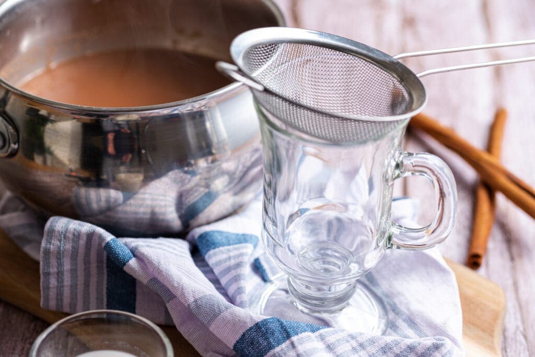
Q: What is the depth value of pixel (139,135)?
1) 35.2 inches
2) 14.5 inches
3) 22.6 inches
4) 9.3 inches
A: 3
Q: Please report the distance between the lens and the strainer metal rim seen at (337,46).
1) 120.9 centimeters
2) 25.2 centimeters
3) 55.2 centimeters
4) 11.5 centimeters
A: 3
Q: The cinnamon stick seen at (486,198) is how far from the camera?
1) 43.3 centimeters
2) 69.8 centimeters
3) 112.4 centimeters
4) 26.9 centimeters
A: 2
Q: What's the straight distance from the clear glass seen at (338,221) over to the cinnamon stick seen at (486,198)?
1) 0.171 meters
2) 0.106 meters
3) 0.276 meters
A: 1
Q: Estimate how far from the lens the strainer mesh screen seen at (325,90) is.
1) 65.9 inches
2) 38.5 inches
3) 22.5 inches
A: 3
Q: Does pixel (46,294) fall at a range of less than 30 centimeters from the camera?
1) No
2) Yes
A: 1
